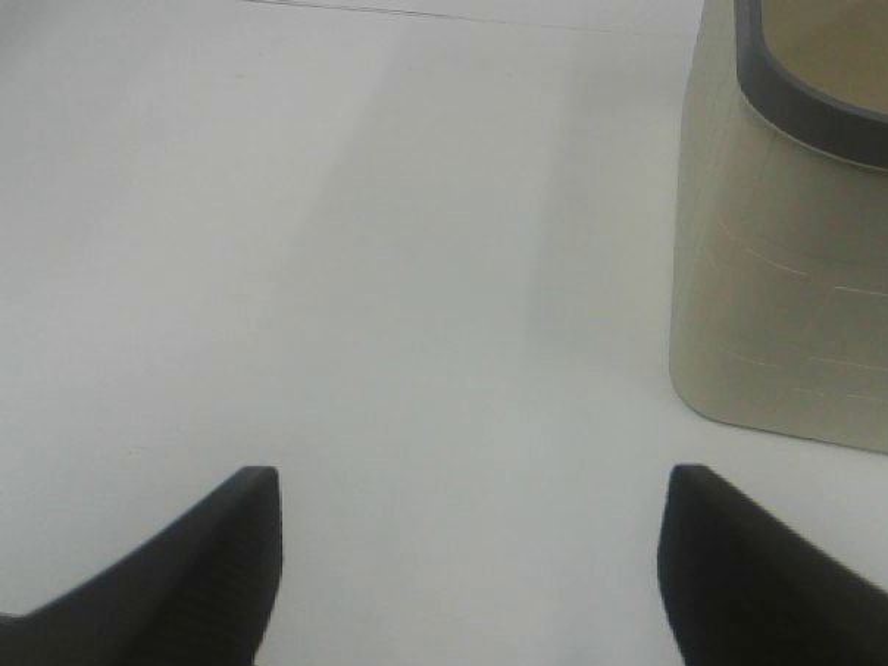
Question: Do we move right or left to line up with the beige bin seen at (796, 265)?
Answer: right

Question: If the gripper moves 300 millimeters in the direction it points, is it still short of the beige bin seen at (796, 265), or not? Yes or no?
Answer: no

